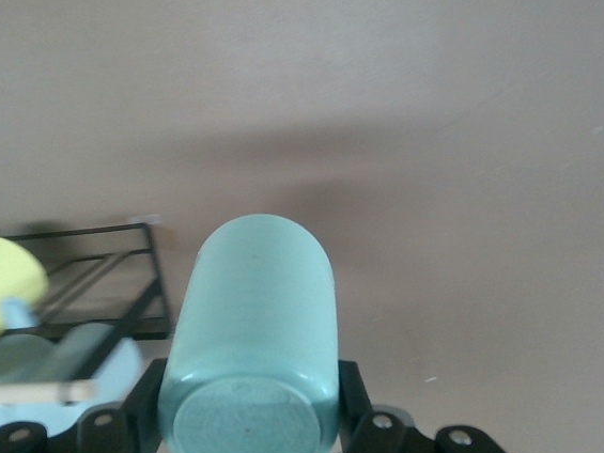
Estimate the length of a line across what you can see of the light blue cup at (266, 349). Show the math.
Actual size: about 5.5 cm
Endpoints: (171, 349), (337, 349)
Size in pixels = 337 - 171 = 166 px
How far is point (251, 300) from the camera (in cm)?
14.0
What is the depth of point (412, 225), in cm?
40.7
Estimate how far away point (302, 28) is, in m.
0.354
